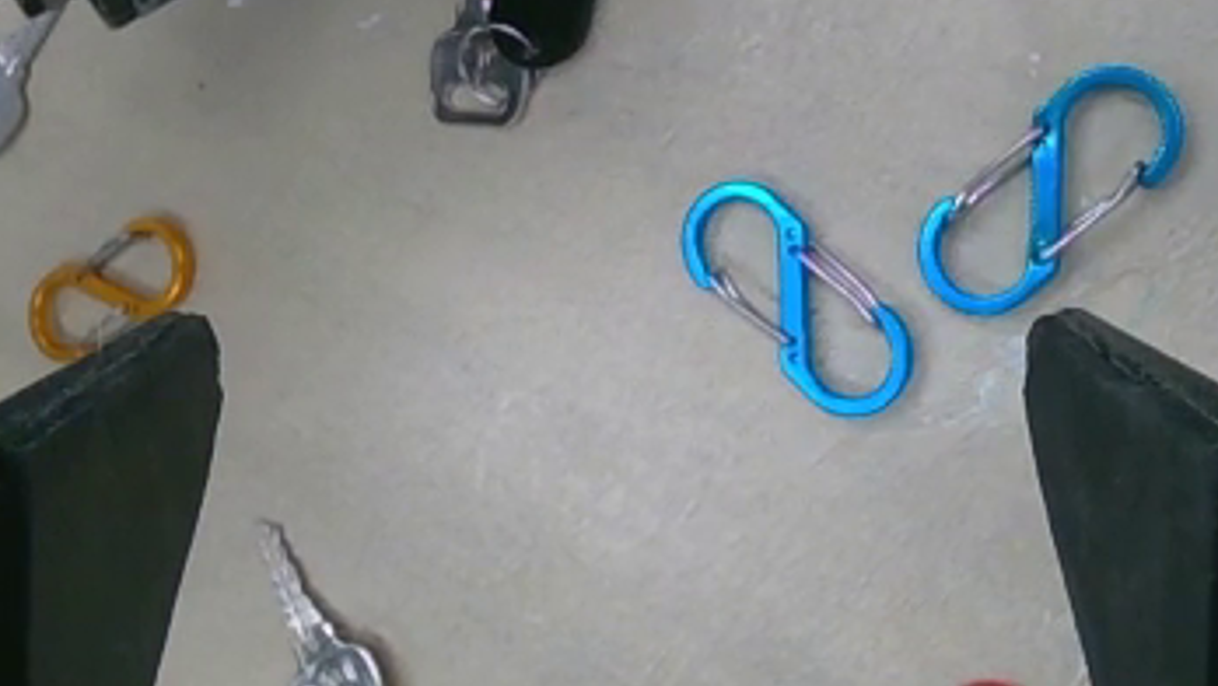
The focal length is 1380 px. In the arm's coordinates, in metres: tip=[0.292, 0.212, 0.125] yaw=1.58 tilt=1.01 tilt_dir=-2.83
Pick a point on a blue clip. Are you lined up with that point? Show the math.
Blue clip: pixel (803, 260)
Where the gripper would land if lowered straight down: (884, 308)
Offset right in the picture ≈ -0.016 m
Offset up in the picture ≈ 0.008 m
Picture right, in the arm's axes = (cos(yaw), sin(yaw)) = (cos(1.58), sin(1.58)) = (-0.009, 1.000)
Picture up, in the arm's axes = (-sin(yaw), cos(yaw)) = (-1.000, -0.009)
Move = offset right × picture right + offset up × picture up = -0.016 × (-0.009, 1.000) + 0.008 × (-1.000, -0.009) = (-0.008, -0.016) m
Target = tip + move = (0.292, 0.212) + (-0.008, -0.016) = (0.284, 0.196) m
Length of the move = √((-0.008)² + (-0.016)²) = 0.018 m
Lined up (within 0.02 m)? 0.018 < 0.02, so yes
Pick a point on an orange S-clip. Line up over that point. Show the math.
Orange S-clip: pixel (89, 278)
Where the gripper would land if lowered straight down: (884, 308)
Offset right in the picture ≈ -0.194 m
Offset up in the picture ≈ 0.006 m
Picture right, in the arm's axes = (cos(yaw), sin(yaw)) = (cos(1.58), sin(1.58)) = (-0.009, 1.000)
Picture up, in the arm's axes = (-sin(yaw), cos(yaw)) = (-1.000, -0.009)
Move = offset right × picture right + offset up × picture up = -0.194 × (-0.009, 1.000) + 0.006 × (-1.000, -0.009) = (-0.004, -0.194) m
Target = tip + move = (0.292, 0.212) + (-0.004, -0.194) = (0.288, 0.018) m
Length of the move = √((-0.004)² + (-0.194)²) = 0.194 m
Lined up before the move (within 0.02 m)? 0.194 ≥ 0.02, so no
